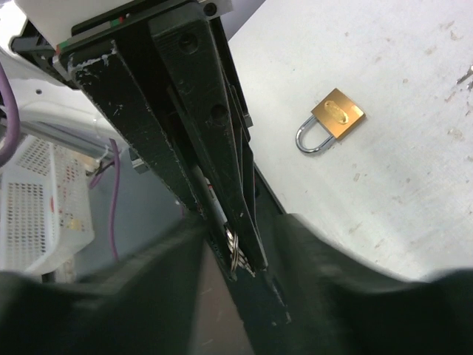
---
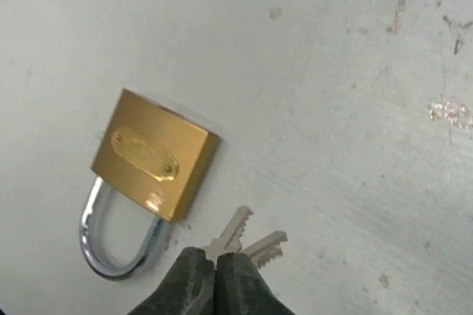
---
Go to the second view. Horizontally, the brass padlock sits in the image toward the left.
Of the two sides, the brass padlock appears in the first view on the right.
